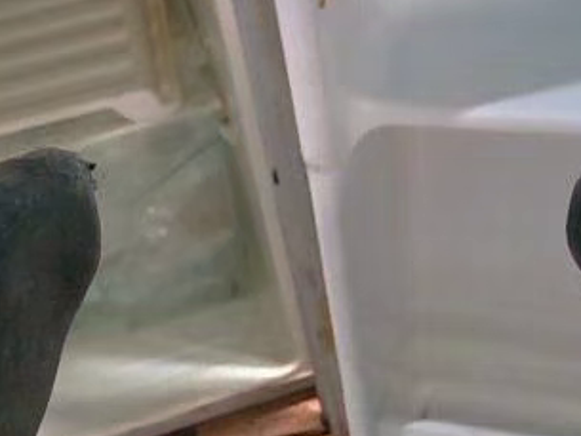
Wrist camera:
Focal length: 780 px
the spot at (119, 115) distance from lens	52 cm
the spot at (488, 18) distance to camera	28 cm
the spot at (159, 288) minus the spot at (31, 240) depth	59 cm
distance between the spot at (119, 115) and the spot at (159, 288)	20 cm
